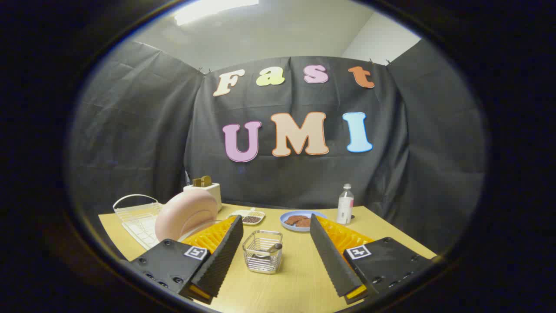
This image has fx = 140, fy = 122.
the surface at (210, 65) depth from viewpoint: 109 cm
distance from the surface at (210, 65) to the surface at (250, 188): 160 cm
the surface at (250, 188) distance from lens: 92 cm
nearest pick (the surface at (205, 105), the surface at (324, 66)): the surface at (324, 66)
deeper object, the surface at (310, 138) vs the surface at (349, 234): the surface at (310, 138)
the surface at (196, 166) z-depth: 98 cm
distance from the surface at (205, 105) to the surface at (310, 138): 92 cm
